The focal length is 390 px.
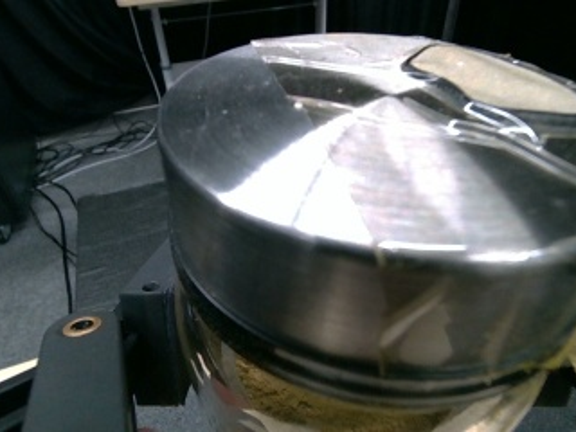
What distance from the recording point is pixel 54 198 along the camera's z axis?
5.303 ft

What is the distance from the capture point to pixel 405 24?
1.850 metres

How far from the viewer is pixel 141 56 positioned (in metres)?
1.818

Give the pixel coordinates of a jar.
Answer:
(386, 234)

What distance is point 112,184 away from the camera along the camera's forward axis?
1693 millimetres

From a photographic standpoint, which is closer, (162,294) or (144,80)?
(162,294)

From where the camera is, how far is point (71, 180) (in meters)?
1.716

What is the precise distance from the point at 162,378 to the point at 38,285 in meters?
1.448

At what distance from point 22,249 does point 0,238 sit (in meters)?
0.088

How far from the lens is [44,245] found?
4.654ft

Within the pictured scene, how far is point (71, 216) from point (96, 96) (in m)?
0.691

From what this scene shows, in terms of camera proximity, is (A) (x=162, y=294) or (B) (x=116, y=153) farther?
(B) (x=116, y=153)

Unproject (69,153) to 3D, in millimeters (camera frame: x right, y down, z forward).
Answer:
(-1036, -295, 1881)

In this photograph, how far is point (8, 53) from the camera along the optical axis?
1.615 meters

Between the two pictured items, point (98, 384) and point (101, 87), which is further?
point (101, 87)

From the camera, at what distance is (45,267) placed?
134.1 centimetres

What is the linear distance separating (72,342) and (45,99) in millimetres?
2063

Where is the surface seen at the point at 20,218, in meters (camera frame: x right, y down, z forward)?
(-0.979, 0.010, 1.456)
